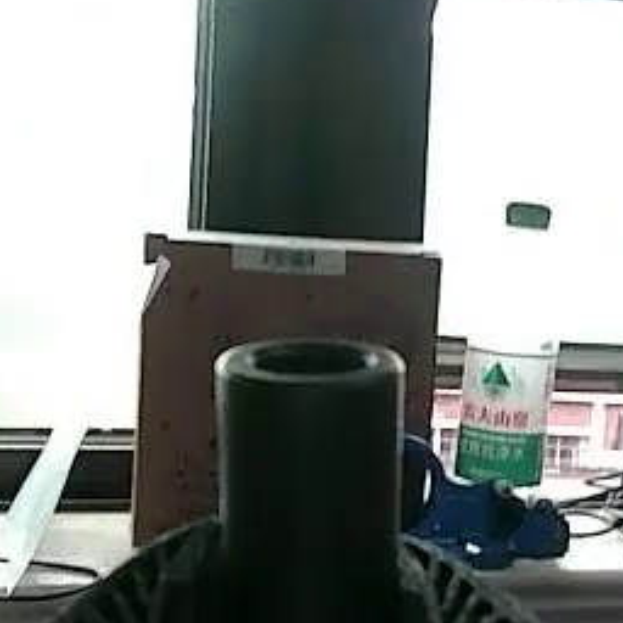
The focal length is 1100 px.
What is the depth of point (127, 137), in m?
0.79
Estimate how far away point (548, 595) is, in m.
0.67
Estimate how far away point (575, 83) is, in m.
0.90
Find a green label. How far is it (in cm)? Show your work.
Pixel: (487, 453)
Edge pixels: (458, 452), (541, 461)
Span in the image = sqrt((541 - 458)^2 + (461 - 452)^2) = 83 px
Real span ≈ 5.7 cm
Distance = focal length * real span / span in the image = 1100 * 5.7 / 83 = 75.5 cm
